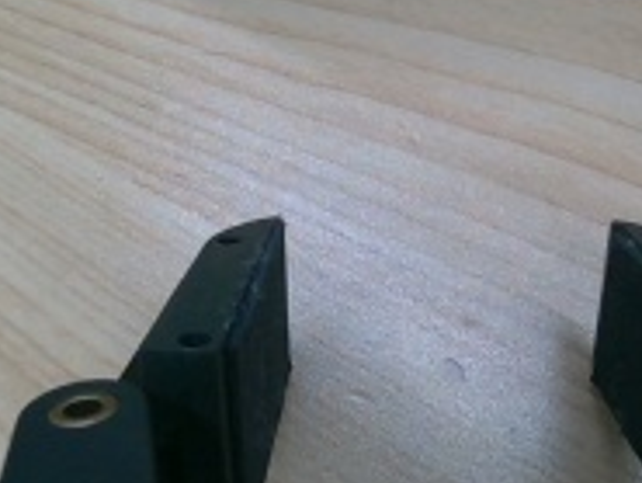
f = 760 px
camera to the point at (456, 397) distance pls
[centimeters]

I'd estimate 10.5 centimeters.

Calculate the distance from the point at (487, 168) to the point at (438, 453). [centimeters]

roughly 4.9 centimeters

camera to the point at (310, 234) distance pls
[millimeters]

Maybe 120 millimeters.

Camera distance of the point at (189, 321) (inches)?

Depth: 2.9 inches.

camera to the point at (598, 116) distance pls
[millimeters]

129 millimeters from the camera.

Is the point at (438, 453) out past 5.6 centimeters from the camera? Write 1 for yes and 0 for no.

1

